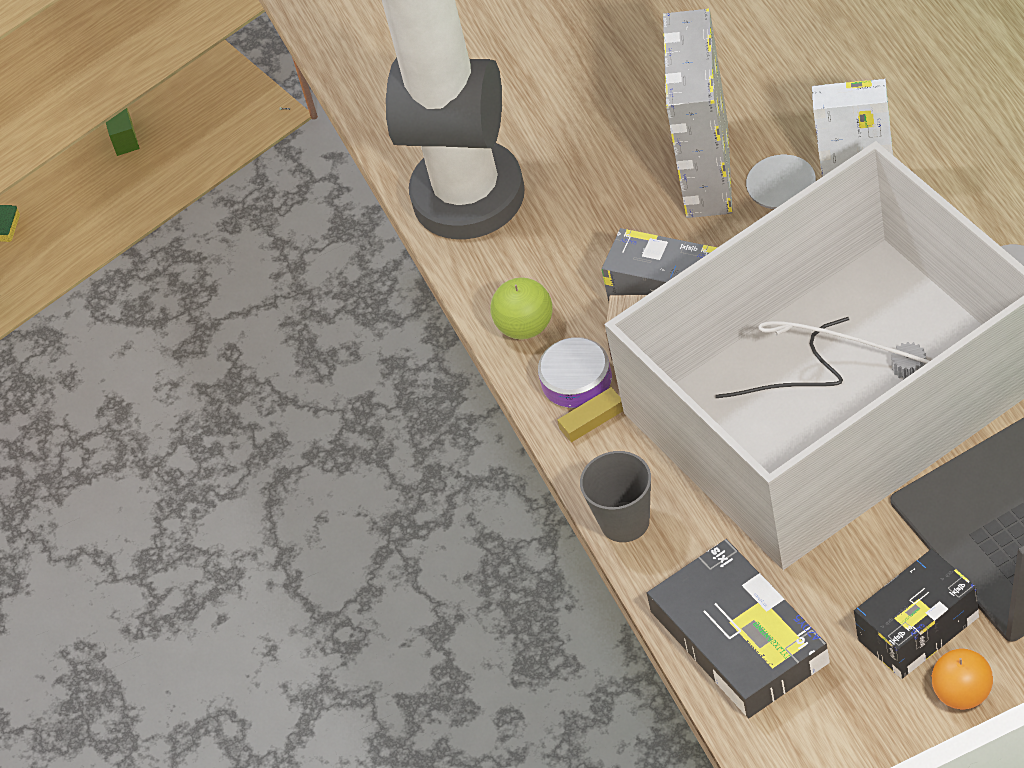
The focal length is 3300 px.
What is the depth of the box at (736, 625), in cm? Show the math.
True size ≈ 19.0 cm
Edges: (683, 567), (793, 687)
Size in the image = √((793 - 683)² + (687 - 567)²) = 163 px
Depth = focal length × true size / size in the image = 3300 × 19.0 / 163 = 384.7 cm
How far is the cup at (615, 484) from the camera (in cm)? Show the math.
True size ≈ 10.3 cm
Edges: (615, 451), (615, 541)
Size in the image = 541 - 451 = 90 px
Depth = focal length × true size / size in the image = 3300 × 10.3 / 90 = 377.7 cm
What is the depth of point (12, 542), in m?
5.076
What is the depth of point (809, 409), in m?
3.844
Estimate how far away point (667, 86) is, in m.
3.910
